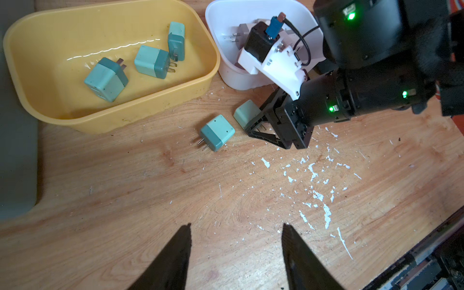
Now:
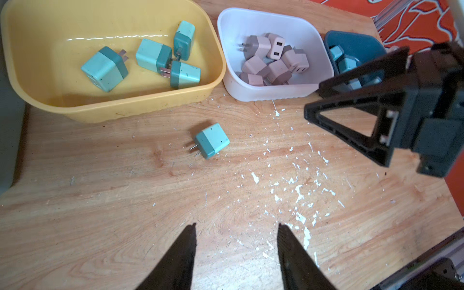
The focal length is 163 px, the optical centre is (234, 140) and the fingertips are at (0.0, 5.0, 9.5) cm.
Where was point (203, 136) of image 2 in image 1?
[208, 129]
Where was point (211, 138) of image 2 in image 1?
[216, 129]
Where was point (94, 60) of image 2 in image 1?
[94, 72]
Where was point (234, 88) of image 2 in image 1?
[231, 78]
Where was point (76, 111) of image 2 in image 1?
[84, 121]
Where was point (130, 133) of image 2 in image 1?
[138, 138]
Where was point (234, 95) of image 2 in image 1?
[232, 86]
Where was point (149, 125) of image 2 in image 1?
[155, 128]
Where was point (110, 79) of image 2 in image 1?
[112, 88]
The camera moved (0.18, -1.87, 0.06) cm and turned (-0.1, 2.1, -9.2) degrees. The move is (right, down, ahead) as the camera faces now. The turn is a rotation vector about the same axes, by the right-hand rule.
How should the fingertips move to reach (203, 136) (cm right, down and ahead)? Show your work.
Same point in image 1: (208, 129)
Lens distortion: small
Corrected for the turn = (208, 129) rotated by (0.1, -2.1, 9.2) degrees = (204, 124)
Shift in y = 124 - 136 = -12 px
Pixels from centre = 124 - 140 = -16 px
Depth = (focal length · move down - pixels from centre · move ahead) / shift = (163 · (-1.87) - (-16) · 0.06) / (-12) = (-304.81 - (-0.96)) / (-12) = -303.85 / (-12) = 25.3 cm
Right of the camera = (x - centre x) · depth / focal length = (203 - 234) · 25.3 / 163 = -4.8 cm
Down from the camera = (y - centre y) · depth / focal length = (136 - 140) · 25.3 / 163 = -0.6 cm
Offset = (right, down, depth) - fingertips = (-4.8, -0.6, 25.3) - (0.0, 5.0, 9.5) = (-4.8, -5.6, 15.8) cm
Is that point where the fingertips would close? no
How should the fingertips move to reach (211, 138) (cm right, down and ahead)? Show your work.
Same point in image 1: (216, 129)
Lens distortion: small, but non-square pixels can throw off triangulation
Depth by eye ≈ 26.0 cm
Right of the camera = (x - centre x) · depth / focal length = (211 - 234) · 26.0 / 163 = -3.7 cm
Down from the camera = (y - centre y) · depth / focal length = (138 - 140) · 26.0 / 163 = -0.3 cm
Offset = (right, down, depth) - fingertips = (-3.7, -0.3, 26.0) - (0.0, 5.0, 9.5) = (-3.7, -5.3, 16.5) cm
Is that point where the fingertips would close? no
